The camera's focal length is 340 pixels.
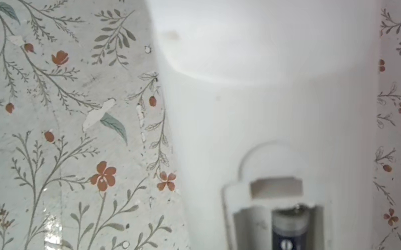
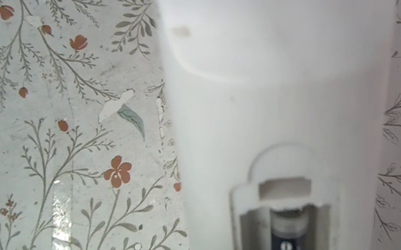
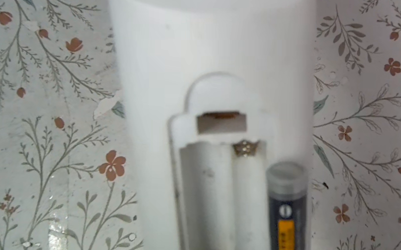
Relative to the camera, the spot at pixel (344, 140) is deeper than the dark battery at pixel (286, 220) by 18.3 cm.
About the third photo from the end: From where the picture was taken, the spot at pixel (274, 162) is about 7.0 cm away.
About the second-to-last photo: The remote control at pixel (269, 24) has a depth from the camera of 5.9 cm.
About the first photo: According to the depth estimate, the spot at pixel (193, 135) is 7.3 cm from the camera.
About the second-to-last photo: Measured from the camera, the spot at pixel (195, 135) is 6.9 cm away.
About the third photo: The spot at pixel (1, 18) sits 31.2 cm from the camera.
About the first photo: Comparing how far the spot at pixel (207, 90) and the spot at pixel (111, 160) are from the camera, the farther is the spot at pixel (111, 160).
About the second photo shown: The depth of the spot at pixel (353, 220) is 7.4 cm.
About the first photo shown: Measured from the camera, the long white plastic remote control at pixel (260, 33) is 6.2 cm away.
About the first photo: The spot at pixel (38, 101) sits 30.3 cm from the camera.
